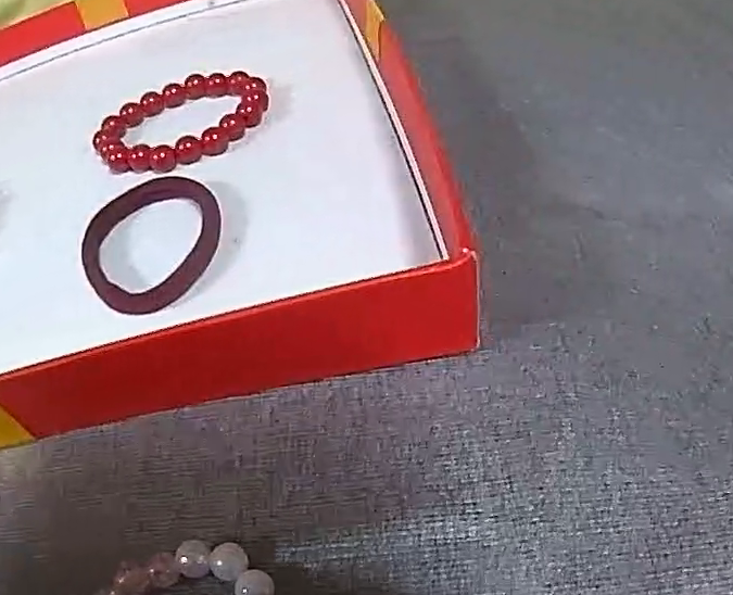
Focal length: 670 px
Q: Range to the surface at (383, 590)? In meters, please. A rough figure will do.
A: The distance between the lens and the surface at (383, 590) is 0.12 m.
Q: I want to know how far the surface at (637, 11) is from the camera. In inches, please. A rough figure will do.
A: The estimated depth of the surface at (637, 11) from the camera is 12 in.
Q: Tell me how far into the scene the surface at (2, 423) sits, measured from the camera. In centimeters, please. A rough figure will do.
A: Along the camera's viewing axis, the surface at (2, 423) is 15 cm out.
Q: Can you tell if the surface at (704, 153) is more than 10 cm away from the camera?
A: Yes.
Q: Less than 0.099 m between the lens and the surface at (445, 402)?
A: No.
